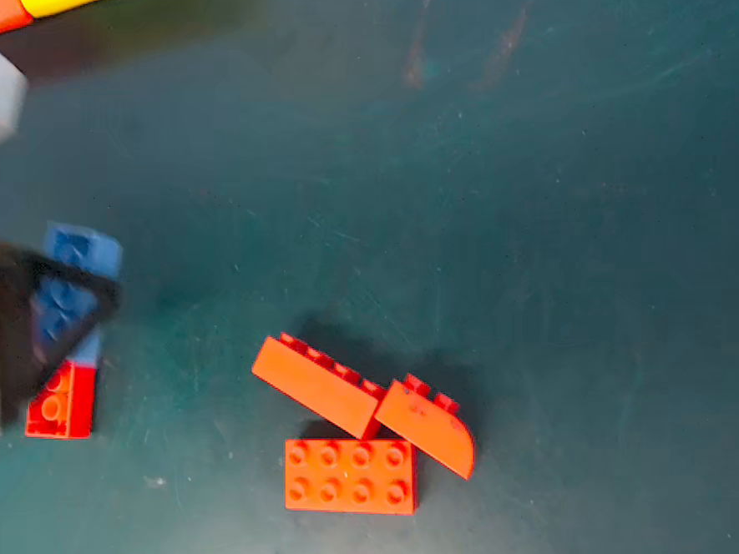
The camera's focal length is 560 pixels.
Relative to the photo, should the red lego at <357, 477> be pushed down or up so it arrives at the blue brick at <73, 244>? up
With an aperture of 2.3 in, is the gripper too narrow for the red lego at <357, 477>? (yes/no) No
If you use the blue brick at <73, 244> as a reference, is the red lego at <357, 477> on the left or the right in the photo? right
